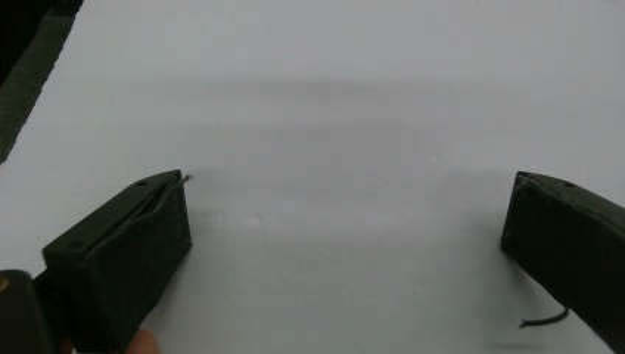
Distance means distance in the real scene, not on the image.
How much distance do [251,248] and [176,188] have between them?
1.13 inches

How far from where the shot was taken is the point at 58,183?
105 millimetres

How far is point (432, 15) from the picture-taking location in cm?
13.8

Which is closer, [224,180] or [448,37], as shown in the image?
[224,180]

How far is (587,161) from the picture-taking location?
106 millimetres

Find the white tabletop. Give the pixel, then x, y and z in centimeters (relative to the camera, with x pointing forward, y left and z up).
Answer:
(330, 89), at (12.0, -0.8, 3.3)

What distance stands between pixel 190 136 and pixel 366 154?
62 mm

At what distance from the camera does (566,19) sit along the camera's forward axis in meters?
0.136

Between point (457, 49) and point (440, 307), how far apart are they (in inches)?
3.94

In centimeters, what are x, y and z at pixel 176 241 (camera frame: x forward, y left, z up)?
(8.0, 3.4, -1.6)

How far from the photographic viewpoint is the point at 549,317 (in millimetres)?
86

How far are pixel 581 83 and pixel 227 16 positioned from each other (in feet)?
0.474

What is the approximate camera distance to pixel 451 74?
0.123 m

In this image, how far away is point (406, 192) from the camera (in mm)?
102

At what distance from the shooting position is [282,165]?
0.107 m

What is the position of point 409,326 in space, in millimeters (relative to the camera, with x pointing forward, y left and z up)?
(85, -26, -40)

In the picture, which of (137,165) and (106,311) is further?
(137,165)

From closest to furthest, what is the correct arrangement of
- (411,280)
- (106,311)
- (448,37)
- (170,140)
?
(106,311)
(411,280)
(170,140)
(448,37)
